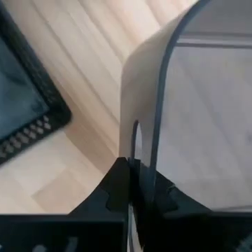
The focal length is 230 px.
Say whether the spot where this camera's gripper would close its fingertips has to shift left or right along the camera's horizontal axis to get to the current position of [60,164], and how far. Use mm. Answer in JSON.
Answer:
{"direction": "left", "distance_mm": 68}

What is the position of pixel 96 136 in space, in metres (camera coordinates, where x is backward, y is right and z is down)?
(-0.232, -0.031, 0.010)

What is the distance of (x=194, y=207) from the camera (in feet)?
0.209

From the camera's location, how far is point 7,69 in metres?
0.196

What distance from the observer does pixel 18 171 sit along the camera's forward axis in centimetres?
21.3

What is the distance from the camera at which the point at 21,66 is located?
0.199 metres

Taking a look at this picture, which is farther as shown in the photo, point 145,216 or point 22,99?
point 22,99

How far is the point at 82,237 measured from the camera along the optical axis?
0.115ft

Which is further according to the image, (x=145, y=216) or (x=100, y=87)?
(x=100, y=87)

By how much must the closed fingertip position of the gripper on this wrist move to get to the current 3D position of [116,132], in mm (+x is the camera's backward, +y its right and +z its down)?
(-128, -12, -12)

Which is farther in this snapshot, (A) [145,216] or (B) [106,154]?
(B) [106,154]

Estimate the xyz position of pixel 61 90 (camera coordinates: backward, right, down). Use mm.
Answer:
(-215, -63, -35)

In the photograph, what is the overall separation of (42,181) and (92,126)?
0.074 m

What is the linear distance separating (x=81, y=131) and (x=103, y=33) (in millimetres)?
98

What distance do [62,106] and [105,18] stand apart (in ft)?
0.309

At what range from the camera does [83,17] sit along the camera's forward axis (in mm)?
211

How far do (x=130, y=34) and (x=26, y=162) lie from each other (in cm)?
16.4

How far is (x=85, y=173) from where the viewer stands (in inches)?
9.20

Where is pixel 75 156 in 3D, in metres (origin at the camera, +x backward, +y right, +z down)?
(-0.228, -0.052, 0.032)

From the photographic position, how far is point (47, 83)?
0.205 metres

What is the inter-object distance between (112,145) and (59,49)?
0.108m

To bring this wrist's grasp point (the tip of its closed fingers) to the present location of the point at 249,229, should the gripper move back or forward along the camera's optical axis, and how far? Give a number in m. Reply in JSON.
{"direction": "back", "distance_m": 0.073}

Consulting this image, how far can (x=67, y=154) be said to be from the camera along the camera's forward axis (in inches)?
8.88

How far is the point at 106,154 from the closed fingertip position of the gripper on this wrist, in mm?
130

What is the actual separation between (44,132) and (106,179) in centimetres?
14.9
